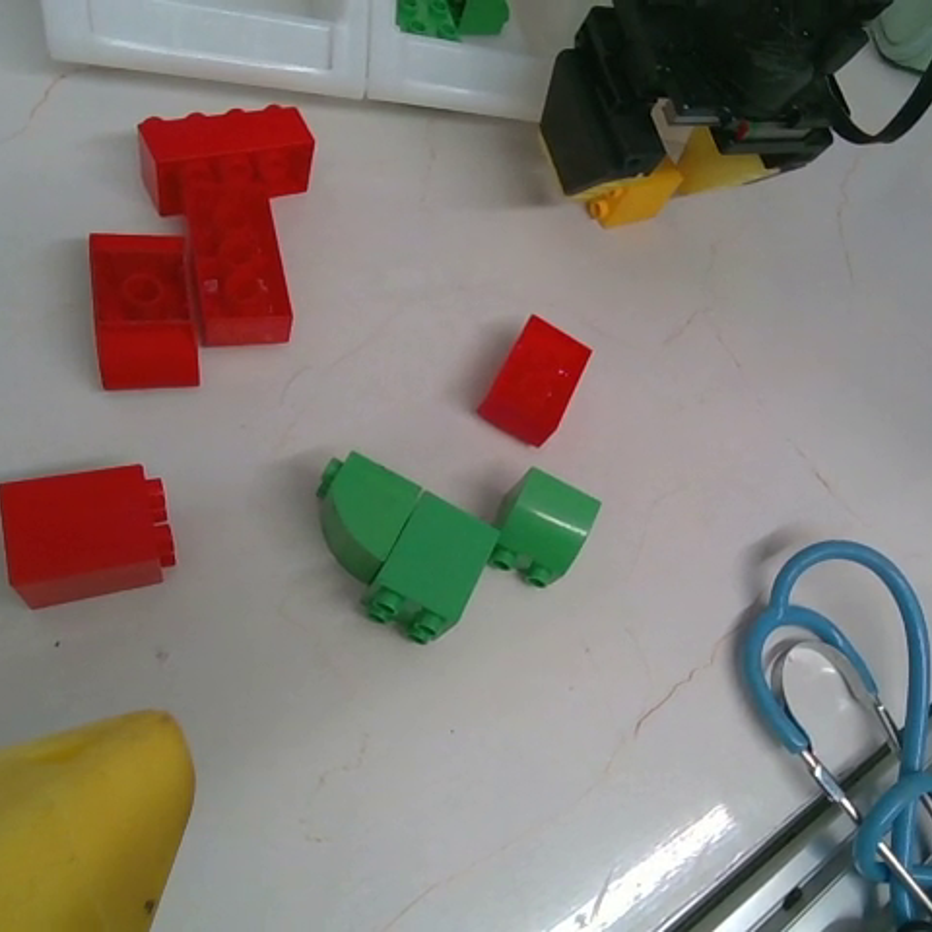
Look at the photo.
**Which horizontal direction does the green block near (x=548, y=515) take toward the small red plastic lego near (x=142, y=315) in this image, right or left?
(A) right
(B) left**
B

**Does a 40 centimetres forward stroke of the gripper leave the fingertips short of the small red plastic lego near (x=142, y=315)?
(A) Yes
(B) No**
B

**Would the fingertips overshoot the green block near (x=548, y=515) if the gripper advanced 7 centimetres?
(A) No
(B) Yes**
A

